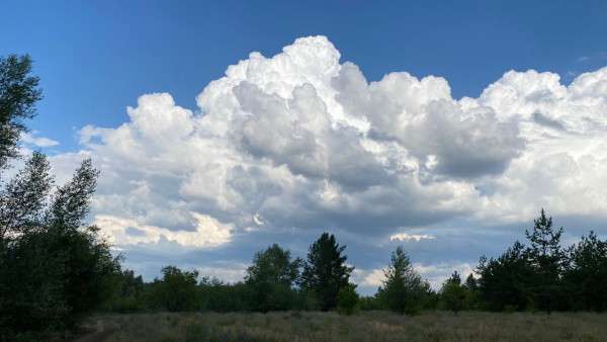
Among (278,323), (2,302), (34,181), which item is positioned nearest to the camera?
(2,302)

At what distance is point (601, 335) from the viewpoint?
22.1 meters

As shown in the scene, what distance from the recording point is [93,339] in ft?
102

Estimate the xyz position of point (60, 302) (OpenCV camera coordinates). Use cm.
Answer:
(-1430, 770, 2472)

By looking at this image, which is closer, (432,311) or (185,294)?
(432,311)

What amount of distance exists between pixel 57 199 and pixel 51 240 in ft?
16.7

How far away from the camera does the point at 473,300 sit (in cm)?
7600

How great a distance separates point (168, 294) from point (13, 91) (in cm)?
5599

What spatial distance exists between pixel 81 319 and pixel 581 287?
5575cm

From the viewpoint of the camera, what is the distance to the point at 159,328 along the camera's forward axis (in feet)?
96.2

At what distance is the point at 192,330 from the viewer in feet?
81.7

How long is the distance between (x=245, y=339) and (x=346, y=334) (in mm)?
7248

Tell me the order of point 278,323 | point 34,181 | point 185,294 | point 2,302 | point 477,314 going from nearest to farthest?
point 2,302
point 34,181
point 278,323
point 477,314
point 185,294

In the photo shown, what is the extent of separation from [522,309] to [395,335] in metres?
51.7

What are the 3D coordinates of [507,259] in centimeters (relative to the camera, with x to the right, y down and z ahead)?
(3362, 1460, 6938)

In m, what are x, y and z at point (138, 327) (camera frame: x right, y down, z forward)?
(-12.64, 11.95, 32.16)

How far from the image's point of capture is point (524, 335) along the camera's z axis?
22.6 m

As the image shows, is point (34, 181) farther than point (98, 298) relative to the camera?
No

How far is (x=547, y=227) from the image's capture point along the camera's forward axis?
173 ft

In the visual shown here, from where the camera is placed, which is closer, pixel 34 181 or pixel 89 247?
pixel 34 181

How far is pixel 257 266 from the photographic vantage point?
2719 inches

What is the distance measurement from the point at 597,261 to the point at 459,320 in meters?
30.4

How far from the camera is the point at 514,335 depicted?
2250 cm
